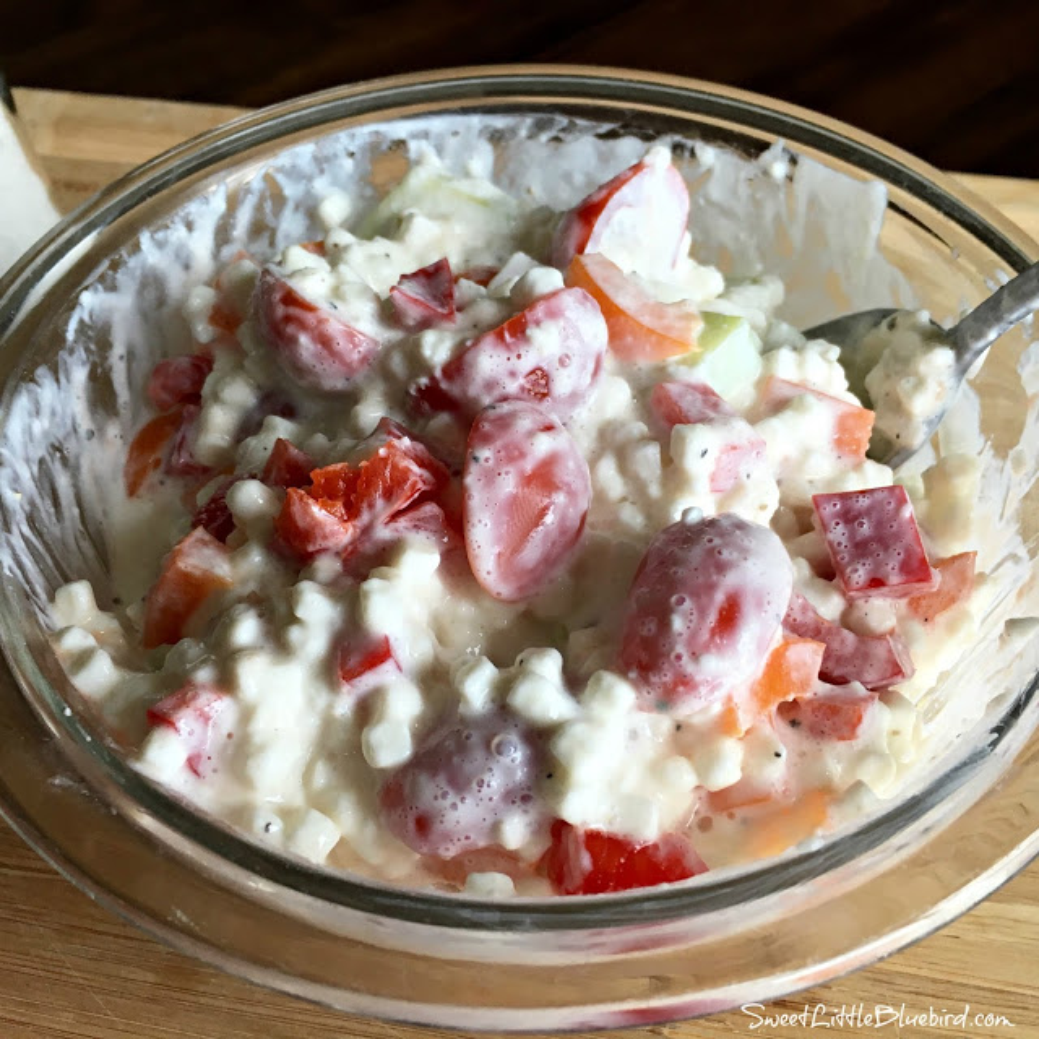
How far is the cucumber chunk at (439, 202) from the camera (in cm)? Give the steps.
Endpoints: (369, 215), (518, 212)
Physical span ≈ 2.8 cm
Span in pixels = √((518 - 369)² + (215 - 212)²) = 149 px
Focal length ≈ 1520 px
Distance from the camera = focal length · physical span / span in pixels = 1520 · 2.8 / 149 = 28.6 cm
